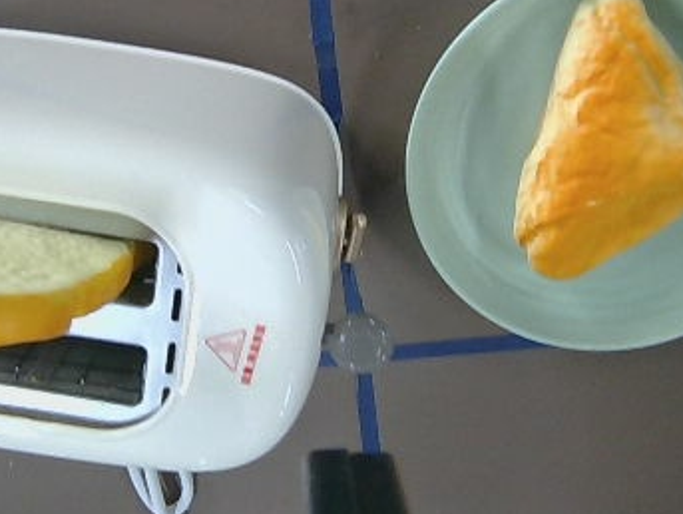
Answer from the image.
Q1. What depth would a depth sensor at the camera report for the surface at <518, 391> in mm?
A1. 527 millimeters

Q2. For the surface at <618, 84> and the surface at <425, 381>, whose distance to the camera is larger?
A2. The surface at <425, 381>

Q3. What is the true 3D distance from the surface at <474, 218> to the surface at <496, 315> in mm?
A3. 51 millimeters

Q4. Would you say the surface at <496, 315> sits under 900 millimeters away from the camera? (yes/no)
A4. Yes

